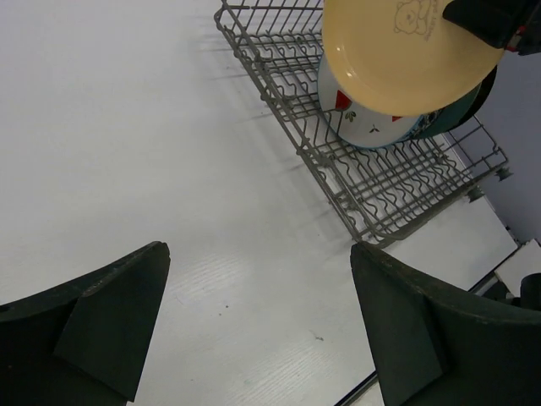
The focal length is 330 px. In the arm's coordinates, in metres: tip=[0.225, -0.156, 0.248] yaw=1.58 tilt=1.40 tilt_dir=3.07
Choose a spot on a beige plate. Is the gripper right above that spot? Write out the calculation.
Beige plate: at (401, 59)
Spot straight below the gripper: (175, 324)
Error right in the image ~ 0.173 m
Error up in the image ~ 0.253 m
Image right, in the arm's axes = (cos(yaw), sin(yaw)) = (cos(1.58), sin(1.58)) = (-0.009, 1.000)
Image up, in the arm's axes = (-sin(yaw), cos(yaw)) = (-1.000, -0.009)
Move = error right * image right + error up * image up = 0.173 * (-0.009, 1.000) + 0.253 * (-1.000, -0.009) = (-0.255, 0.171) m
Goal = tip + move = (0.225, -0.156) + (-0.255, 0.171) = (-0.030, 0.015) m
Length of the move = sqrt((-0.255)**2 + 0.171**2) = 0.307 m
Lined up (within 0.02 m)? 0.307 >= 0.02, so no
